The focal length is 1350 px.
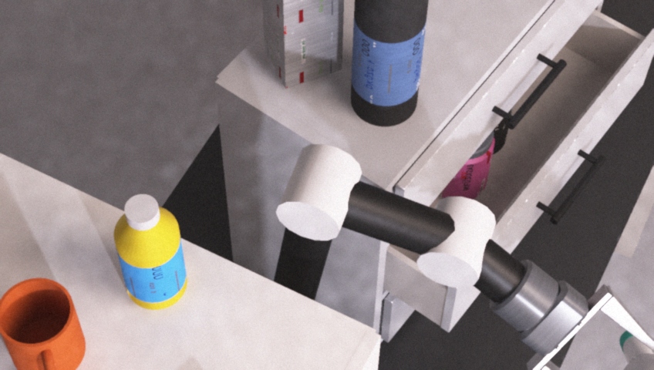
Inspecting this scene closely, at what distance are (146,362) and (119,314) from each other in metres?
0.06

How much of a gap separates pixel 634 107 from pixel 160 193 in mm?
1267

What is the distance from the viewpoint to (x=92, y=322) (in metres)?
1.28

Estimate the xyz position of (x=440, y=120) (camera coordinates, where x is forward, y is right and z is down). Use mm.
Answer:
(1519, 128, -73)

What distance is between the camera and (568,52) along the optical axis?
1.91 metres

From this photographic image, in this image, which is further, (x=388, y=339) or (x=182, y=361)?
(x=388, y=339)

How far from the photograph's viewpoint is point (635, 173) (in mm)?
1986

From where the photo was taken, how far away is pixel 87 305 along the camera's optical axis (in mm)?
1291

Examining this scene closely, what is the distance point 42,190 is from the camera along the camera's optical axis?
1361 mm

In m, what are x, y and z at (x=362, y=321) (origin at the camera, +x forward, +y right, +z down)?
(1.761, 0.047, 0.179)

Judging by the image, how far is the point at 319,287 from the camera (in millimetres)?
1771

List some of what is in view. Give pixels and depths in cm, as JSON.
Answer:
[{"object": "bottle", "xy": [150, 253], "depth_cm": 120.6}]

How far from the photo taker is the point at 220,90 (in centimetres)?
155.0

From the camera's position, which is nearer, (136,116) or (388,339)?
(388,339)

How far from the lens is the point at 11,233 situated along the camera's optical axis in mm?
1333

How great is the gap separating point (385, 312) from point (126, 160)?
140.7 centimetres

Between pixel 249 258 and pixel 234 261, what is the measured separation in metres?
0.05

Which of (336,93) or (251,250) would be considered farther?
(251,250)
